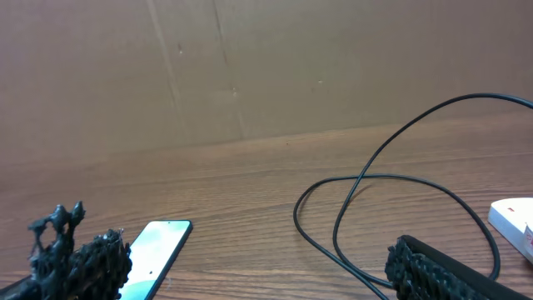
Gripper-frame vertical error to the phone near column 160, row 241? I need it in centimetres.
down 19.8 centimeters
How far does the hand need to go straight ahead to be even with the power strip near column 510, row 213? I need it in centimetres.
around 15.9 centimeters
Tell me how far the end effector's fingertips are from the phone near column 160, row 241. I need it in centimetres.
around 32.3 centimeters
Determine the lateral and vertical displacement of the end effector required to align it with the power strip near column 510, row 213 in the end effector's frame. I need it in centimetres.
right 25.9 centimeters, down 10.9 centimeters
